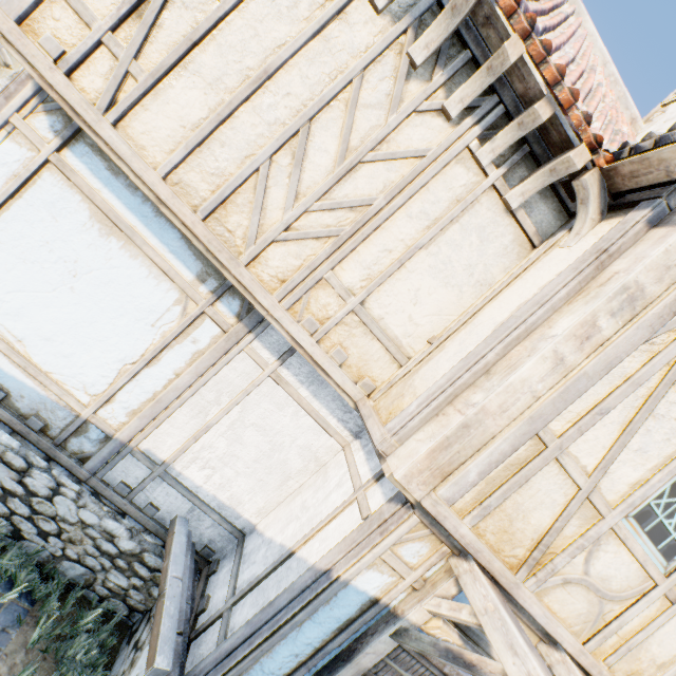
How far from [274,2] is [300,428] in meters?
4.08

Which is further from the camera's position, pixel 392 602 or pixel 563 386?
pixel 392 602

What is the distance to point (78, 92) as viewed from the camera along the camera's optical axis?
8.71ft

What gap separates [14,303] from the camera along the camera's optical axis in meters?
3.48

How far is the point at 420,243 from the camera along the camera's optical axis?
3248 mm

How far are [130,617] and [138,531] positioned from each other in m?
1.15

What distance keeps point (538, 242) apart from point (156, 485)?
506 cm

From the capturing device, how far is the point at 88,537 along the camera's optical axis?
12.7 ft

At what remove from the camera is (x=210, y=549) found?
4316mm

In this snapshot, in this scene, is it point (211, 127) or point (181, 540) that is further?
point (181, 540)

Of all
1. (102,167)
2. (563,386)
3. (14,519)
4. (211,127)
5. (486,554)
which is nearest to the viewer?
(563,386)

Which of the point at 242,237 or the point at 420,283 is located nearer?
the point at 242,237

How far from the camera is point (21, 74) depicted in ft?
10.2

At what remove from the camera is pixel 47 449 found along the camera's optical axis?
3777mm

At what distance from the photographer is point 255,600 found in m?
3.27

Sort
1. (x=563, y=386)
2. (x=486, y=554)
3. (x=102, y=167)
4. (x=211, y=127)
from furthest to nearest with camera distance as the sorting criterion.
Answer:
1. (x=102, y=167)
2. (x=211, y=127)
3. (x=486, y=554)
4. (x=563, y=386)

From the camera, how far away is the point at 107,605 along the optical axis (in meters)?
4.04

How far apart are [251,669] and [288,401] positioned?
7.80ft

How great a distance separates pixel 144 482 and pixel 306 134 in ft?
13.7

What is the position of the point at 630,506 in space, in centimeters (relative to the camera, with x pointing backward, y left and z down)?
(-273, -236, 136)

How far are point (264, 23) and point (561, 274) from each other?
10.3 feet

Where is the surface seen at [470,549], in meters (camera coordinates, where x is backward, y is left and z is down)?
(-2.60, -1.02, 1.63)

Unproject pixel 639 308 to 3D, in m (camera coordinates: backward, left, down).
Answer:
(-2.41, -2.15, -0.21)
